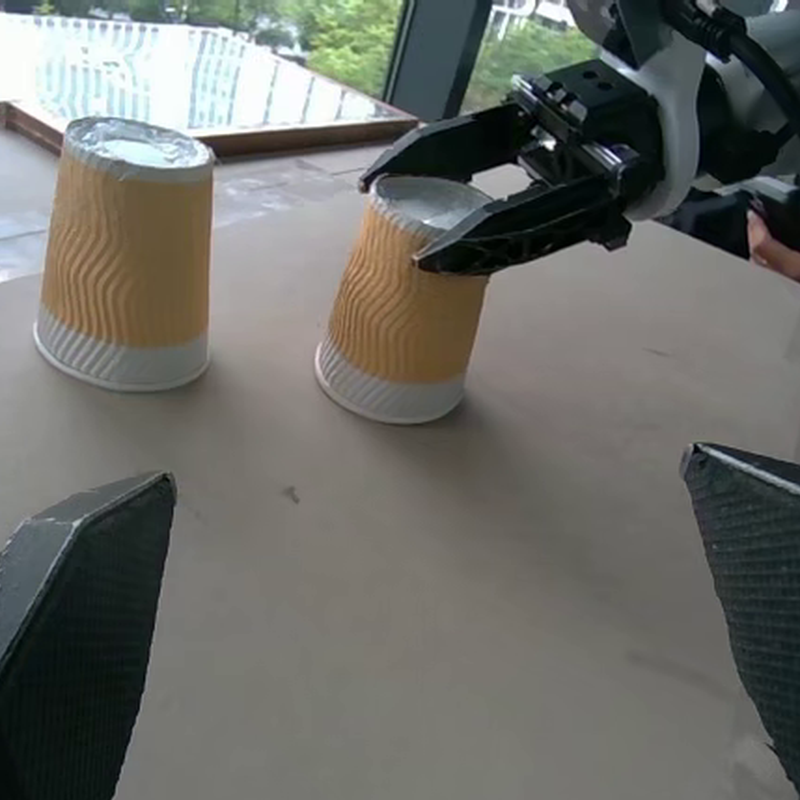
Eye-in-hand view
Give your best guess for how wide the cup at (125, 293) is. I need it in centimetres. No need to be exact. Don't use digits.
=> Six centimetres.
